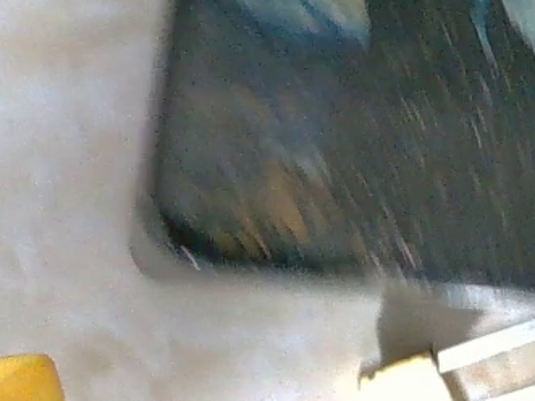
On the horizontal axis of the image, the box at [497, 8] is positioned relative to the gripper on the right.
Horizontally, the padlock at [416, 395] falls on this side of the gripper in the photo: right
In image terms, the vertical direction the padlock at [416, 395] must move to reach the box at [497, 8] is up.
